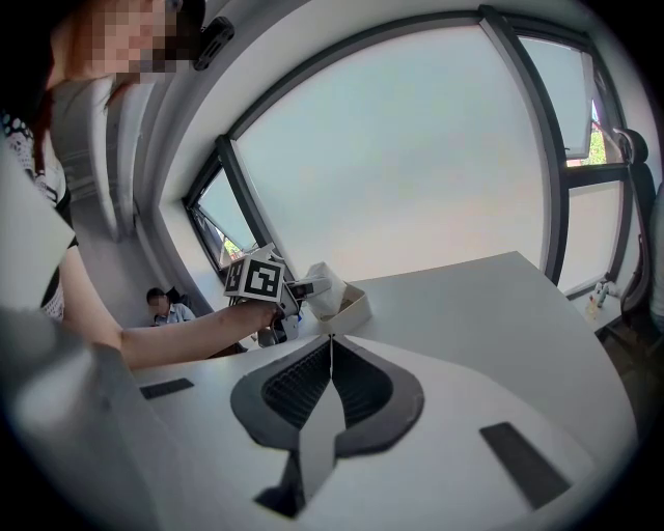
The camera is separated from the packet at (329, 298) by 34.9cm.
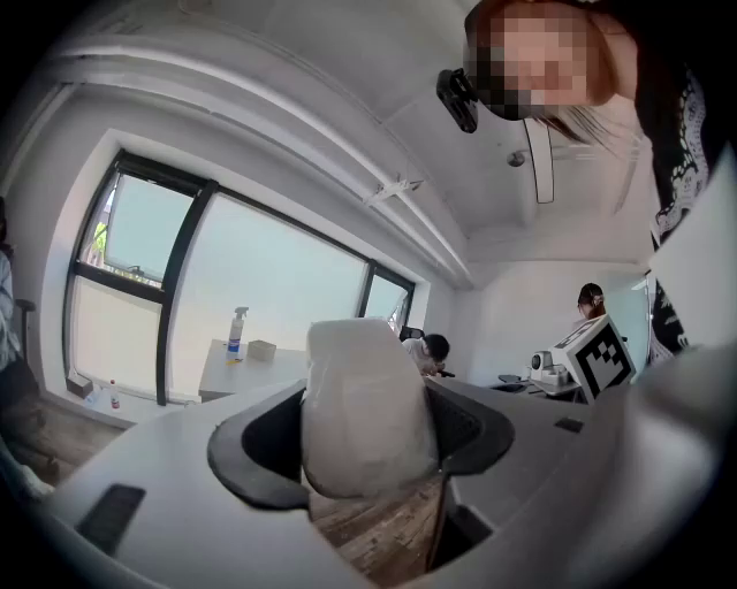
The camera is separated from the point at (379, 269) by 202.1cm.
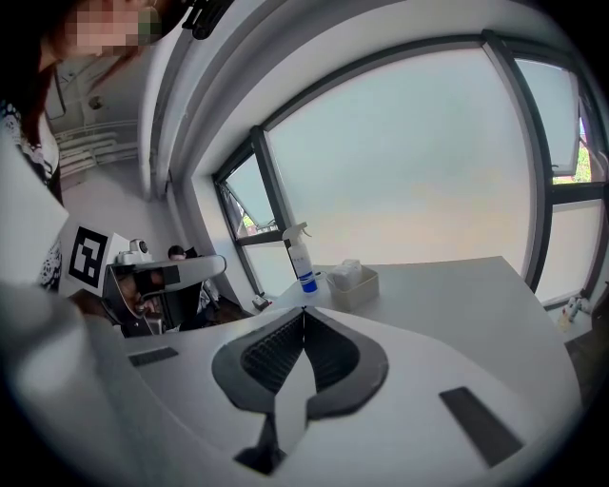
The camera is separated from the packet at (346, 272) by 37.5cm.
